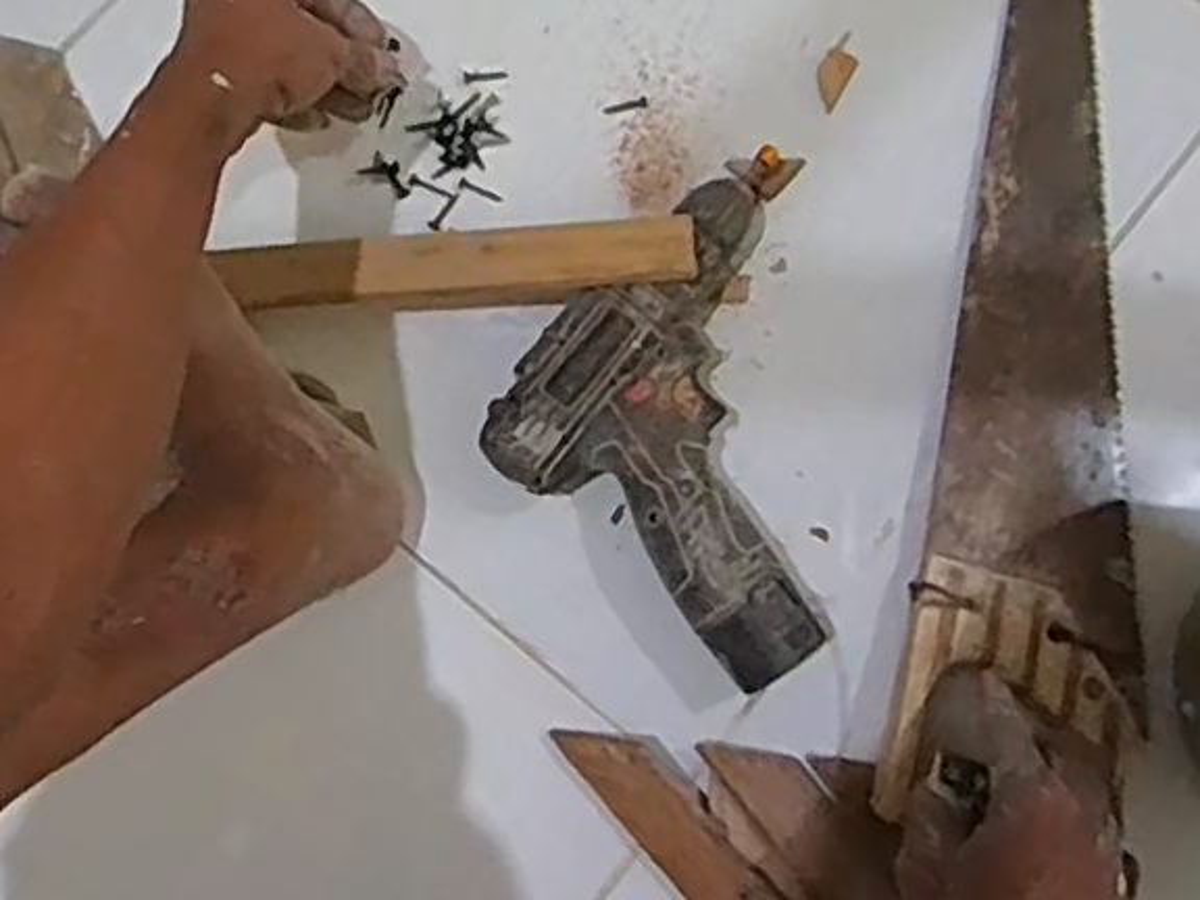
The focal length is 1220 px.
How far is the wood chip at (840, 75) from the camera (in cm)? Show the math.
Opposite edges: (854, 56), (824, 110)
Actual size ≈ 3.3 cm
Size in pixels = √((854 - 824)² + (110 - 56)²) = 62 px
Distance = focal length · actual size / size in pixels = 1220 · 3.3 / 62 = 64.9 cm
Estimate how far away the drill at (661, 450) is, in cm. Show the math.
Opposite edges: (761, 148), (757, 693)
Actual size ≈ 26.9 cm
Size in pixels = √((761 - 757)² + (693 - 148)²) = 545 px
Distance = focal length · actual size / size in pixels = 1220 · 26.9 / 545 = 60.2 cm
